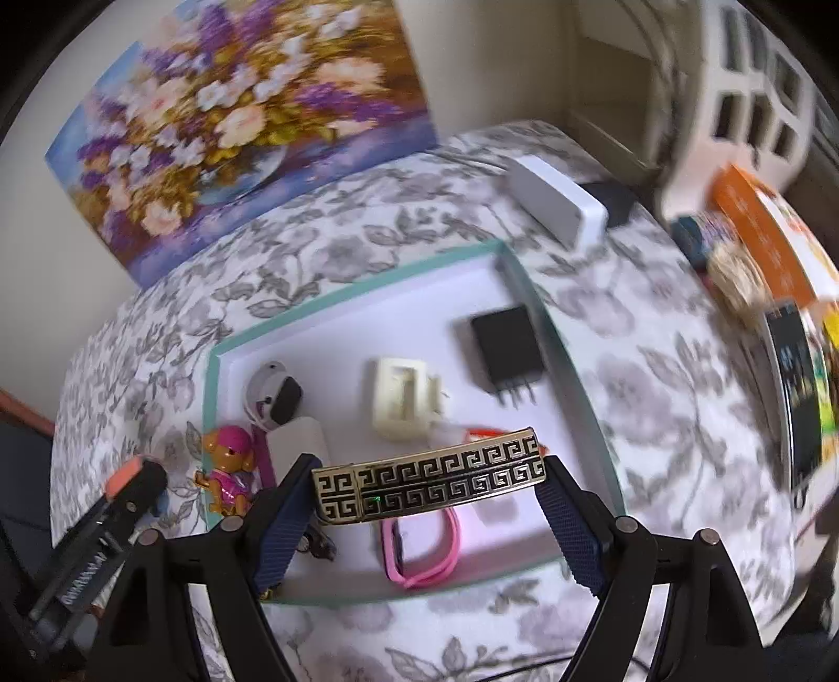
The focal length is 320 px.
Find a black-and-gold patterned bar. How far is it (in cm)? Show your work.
Location: (430, 475)
Endpoints: (423, 452), (434, 510)
Apparent span = sqrt((434 - 423)^2 + (510 - 452)^2) = 59 px
Actual span ≈ 1.9 cm
Depth = focal length * actual span / apparent span = 320 * 1.9 / 59 = 10.3 cm
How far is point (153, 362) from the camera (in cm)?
32.7
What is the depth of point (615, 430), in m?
0.196
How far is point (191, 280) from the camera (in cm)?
38.8
